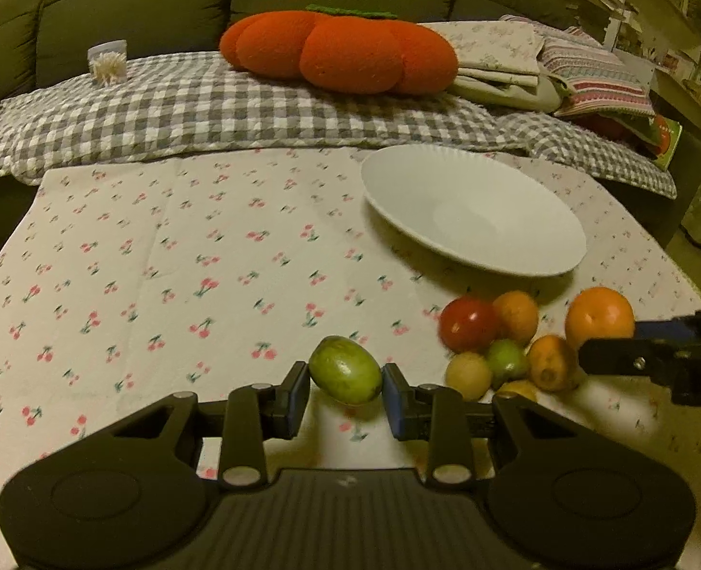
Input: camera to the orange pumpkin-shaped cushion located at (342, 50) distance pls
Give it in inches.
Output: Its depth is about 14.0 inches.
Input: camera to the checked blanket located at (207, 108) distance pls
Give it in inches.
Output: Its depth is about 14.2 inches.
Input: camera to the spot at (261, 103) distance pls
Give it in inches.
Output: Its depth is about 15.0 inches.
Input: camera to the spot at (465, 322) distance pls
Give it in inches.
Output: Its depth is about 8.0 inches.
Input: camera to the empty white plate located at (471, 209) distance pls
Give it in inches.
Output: Its depth is about 13.3 inches.
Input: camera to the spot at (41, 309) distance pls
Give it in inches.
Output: Its depth is about 7.4 inches.
